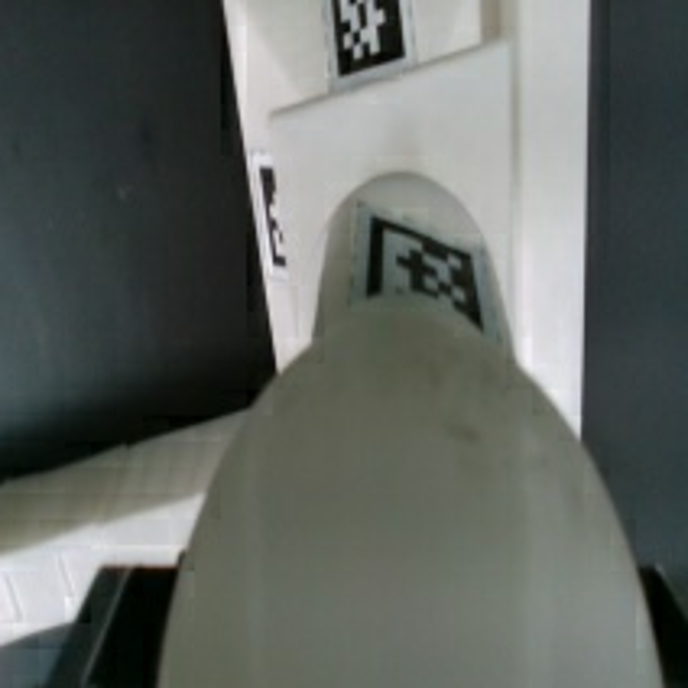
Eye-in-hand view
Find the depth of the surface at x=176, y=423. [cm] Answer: Close to 20.6 centimeters.
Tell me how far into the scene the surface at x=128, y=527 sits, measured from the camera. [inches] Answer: 7.0 inches.
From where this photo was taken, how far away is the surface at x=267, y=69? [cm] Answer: Its depth is about 15.7 centimeters.
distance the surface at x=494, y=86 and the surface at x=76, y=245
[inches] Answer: About 5.9 inches.
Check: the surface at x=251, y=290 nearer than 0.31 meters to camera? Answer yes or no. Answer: Yes.
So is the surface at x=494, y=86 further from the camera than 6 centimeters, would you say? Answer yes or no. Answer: Yes.
